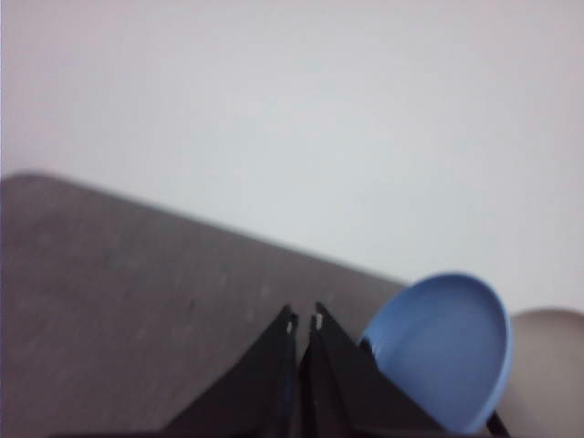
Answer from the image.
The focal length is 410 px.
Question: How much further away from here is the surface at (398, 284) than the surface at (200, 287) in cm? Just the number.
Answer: 26.5

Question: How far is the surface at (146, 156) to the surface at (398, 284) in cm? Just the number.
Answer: 54.6

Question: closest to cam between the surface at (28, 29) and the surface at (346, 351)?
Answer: surface at (346, 351)

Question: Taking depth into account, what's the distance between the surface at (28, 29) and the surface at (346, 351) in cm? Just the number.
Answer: 79.6

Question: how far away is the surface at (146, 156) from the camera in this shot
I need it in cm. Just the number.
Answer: 75.0

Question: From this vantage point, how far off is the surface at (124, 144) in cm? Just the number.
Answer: 74.1

